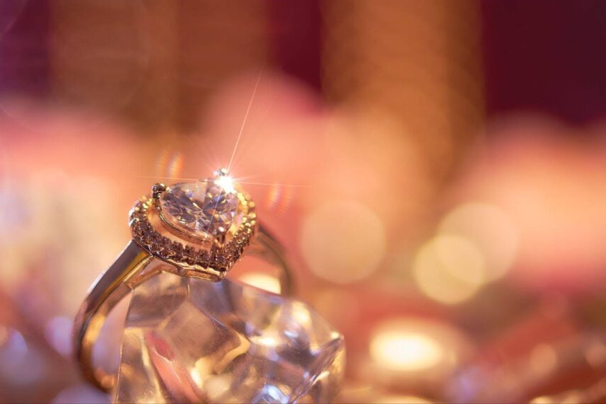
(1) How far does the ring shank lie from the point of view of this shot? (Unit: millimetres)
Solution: About 63 millimeters.
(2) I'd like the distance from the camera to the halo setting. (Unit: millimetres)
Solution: About 62 millimeters.
